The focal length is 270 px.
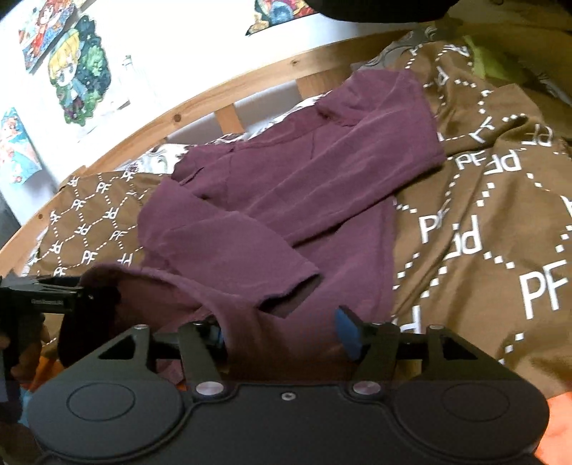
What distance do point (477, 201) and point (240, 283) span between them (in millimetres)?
202

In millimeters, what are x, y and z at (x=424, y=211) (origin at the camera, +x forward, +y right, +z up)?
(204, 113, 30)

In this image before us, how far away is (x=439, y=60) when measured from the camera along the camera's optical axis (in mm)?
211

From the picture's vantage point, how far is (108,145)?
623mm

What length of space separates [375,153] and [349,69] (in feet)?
1.124

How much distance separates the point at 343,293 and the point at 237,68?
22.86 inches

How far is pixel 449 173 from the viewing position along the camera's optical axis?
20.4 centimetres

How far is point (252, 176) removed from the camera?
35.9cm

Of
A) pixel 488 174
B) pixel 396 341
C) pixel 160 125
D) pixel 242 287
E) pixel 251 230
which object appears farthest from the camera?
pixel 160 125

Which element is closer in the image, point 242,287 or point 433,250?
point 433,250

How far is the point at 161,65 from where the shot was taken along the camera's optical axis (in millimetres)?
499

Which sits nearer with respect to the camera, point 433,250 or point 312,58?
point 433,250

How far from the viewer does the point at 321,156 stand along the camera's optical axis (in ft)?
0.951

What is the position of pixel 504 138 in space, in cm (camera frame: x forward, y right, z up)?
(16.3, 18.8, 9.5)

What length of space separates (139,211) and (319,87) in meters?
0.440

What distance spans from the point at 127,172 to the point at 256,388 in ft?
2.006

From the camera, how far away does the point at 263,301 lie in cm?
21.0

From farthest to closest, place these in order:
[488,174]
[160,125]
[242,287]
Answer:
[160,125]
[242,287]
[488,174]

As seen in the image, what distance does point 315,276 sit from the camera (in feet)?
0.698

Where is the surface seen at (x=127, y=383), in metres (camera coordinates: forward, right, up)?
(0.050, -0.040, -0.034)

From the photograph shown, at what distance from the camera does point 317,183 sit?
278mm
